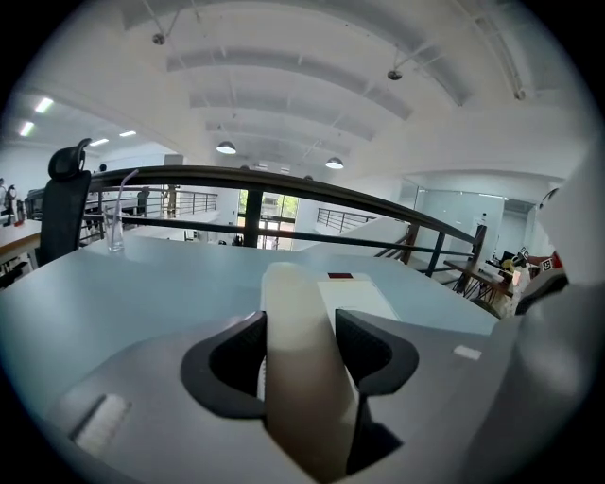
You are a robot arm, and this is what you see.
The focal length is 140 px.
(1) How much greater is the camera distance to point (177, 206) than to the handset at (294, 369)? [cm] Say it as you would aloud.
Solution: three hundred seventy centimetres
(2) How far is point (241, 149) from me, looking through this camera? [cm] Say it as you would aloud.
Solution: five hundred six centimetres
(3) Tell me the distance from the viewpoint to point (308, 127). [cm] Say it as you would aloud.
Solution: three hundred sixty-eight centimetres
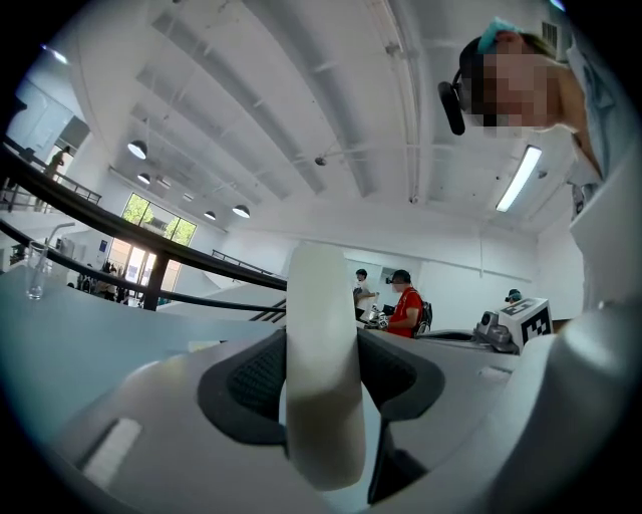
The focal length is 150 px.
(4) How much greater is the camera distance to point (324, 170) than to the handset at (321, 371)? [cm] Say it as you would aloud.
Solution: three hundred thirty-one centimetres
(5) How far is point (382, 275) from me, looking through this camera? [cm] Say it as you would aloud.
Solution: four hundred fifty-eight centimetres
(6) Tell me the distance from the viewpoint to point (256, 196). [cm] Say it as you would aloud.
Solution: five hundred sixteen centimetres
